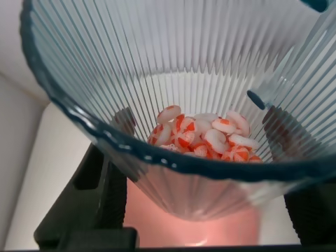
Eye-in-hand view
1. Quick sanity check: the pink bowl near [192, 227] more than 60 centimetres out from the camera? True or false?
false
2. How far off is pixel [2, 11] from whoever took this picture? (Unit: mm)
319 millimetres
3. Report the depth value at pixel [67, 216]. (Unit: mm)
70 millimetres
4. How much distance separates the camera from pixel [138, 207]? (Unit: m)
0.270 metres
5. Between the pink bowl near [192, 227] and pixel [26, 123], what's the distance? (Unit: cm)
37.1 centimetres
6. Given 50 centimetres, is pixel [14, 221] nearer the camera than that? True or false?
true
